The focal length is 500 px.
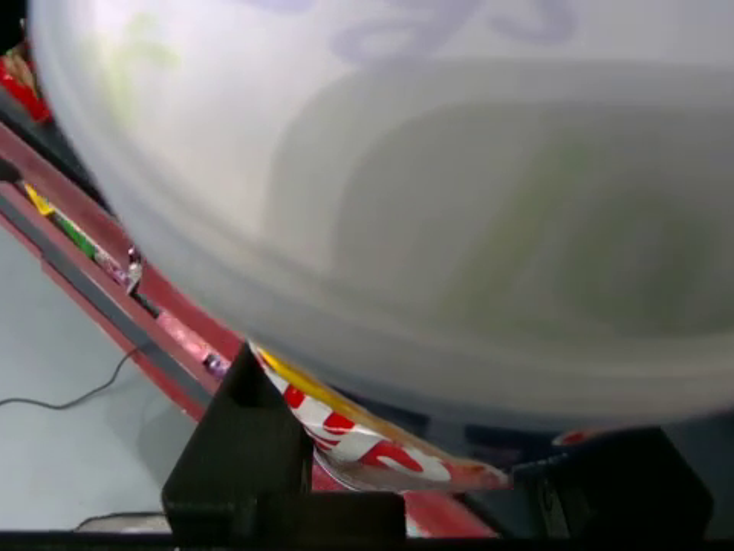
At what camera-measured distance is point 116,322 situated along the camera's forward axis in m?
1.229

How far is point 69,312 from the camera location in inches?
51.82

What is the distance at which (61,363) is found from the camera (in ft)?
4.137

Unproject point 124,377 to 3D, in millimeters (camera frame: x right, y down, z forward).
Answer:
(-597, 251, 1245)

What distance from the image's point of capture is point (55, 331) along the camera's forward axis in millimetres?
1295

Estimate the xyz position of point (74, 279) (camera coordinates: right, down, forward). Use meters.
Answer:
(-0.748, 0.010, 1.291)

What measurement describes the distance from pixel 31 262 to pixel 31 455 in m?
0.515

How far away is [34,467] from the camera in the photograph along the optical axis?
116.5 centimetres

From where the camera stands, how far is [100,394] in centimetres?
123.3

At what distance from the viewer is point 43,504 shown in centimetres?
113.4

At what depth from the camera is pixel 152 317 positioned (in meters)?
0.806

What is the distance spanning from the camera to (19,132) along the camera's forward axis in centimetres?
44.8

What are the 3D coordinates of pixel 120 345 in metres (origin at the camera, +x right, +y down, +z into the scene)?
(-0.599, 0.170, 1.226)
